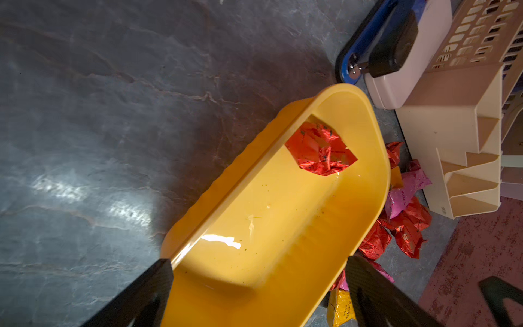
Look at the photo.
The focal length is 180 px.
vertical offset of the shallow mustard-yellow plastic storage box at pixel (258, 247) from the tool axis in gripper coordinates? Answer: Down 9.8 centimeters.
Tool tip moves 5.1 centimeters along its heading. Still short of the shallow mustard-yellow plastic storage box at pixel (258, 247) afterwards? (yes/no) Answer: Yes.
